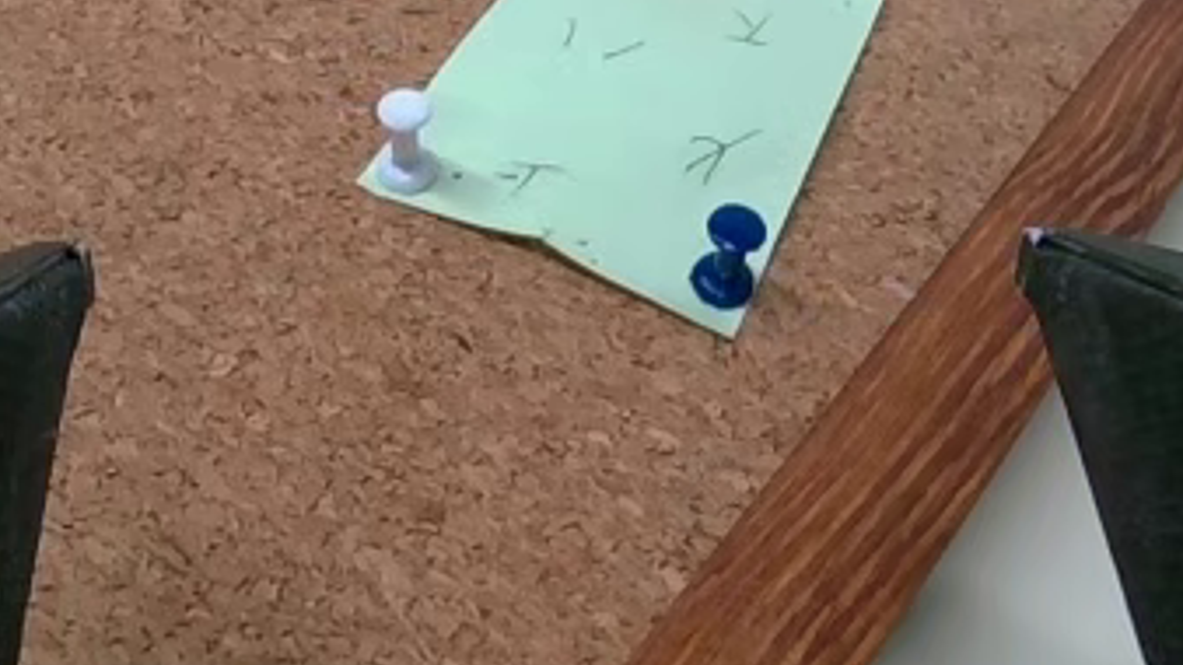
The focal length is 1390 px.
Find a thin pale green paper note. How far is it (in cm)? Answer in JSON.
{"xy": [628, 96], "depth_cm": 19.2}
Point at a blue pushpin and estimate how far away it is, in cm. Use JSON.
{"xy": [722, 278], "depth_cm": 16.8}
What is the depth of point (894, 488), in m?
0.149
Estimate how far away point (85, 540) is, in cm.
13.9
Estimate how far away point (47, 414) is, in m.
0.095
